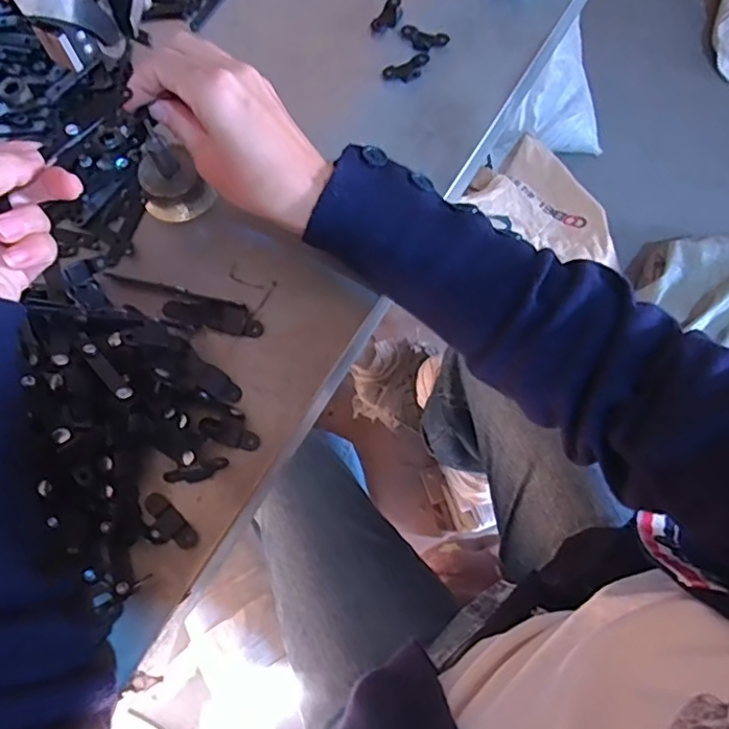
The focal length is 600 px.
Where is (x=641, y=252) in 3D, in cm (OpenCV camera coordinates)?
(60.6, -24.5, 132.1)

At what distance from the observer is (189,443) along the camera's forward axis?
31.2cm

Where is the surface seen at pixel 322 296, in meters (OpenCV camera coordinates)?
(-0.025, -0.041, 0.359)

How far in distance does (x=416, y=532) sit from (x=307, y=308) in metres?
0.846

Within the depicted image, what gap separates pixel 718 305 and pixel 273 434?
45.06 inches

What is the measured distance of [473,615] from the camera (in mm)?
494

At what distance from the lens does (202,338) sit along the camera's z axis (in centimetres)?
35.3

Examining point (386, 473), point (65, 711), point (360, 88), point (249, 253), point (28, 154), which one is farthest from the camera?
point (386, 473)

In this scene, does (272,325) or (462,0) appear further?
(462,0)

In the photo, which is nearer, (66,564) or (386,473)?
(66,564)

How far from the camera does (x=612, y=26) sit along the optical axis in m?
1.568

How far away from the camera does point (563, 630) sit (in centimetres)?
30.2

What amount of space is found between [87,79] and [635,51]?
1.579 m

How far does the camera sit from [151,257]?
379 millimetres

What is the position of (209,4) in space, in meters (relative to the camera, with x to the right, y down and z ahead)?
(-0.113, -0.263, 0.442)

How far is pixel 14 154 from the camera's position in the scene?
27.6cm

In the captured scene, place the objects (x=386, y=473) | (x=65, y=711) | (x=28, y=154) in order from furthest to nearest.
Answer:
(x=386, y=473), (x=28, y=154), (x=65, y=711)

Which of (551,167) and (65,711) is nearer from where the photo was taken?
(65,711)

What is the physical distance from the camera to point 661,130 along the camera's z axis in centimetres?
158.8

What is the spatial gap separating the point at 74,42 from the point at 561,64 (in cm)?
127.5

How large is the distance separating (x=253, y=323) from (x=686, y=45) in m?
1.661

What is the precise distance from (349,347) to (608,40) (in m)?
1.624

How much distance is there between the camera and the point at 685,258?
4.013 ft
